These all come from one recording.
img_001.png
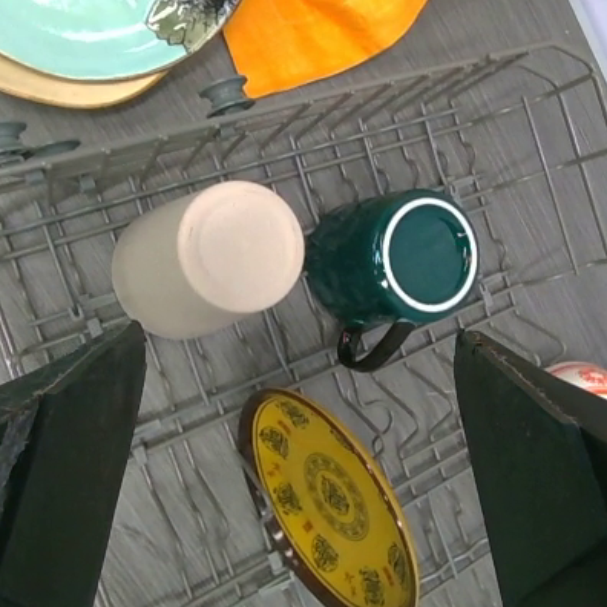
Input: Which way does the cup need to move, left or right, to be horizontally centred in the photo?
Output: right
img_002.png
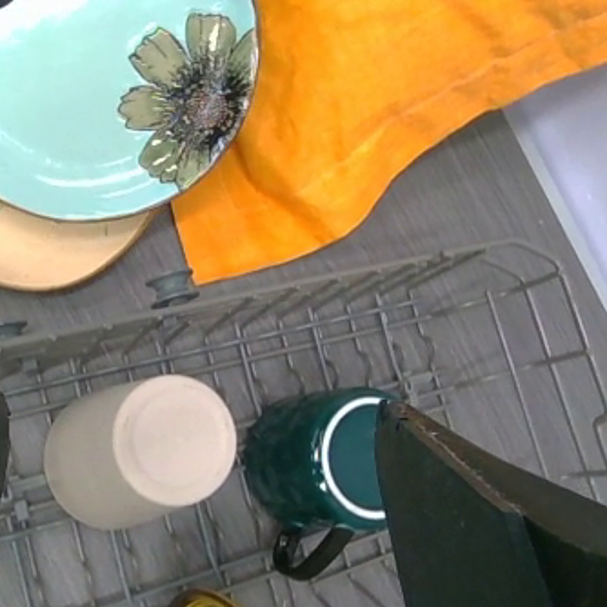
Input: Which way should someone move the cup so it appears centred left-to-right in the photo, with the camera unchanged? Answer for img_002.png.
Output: right
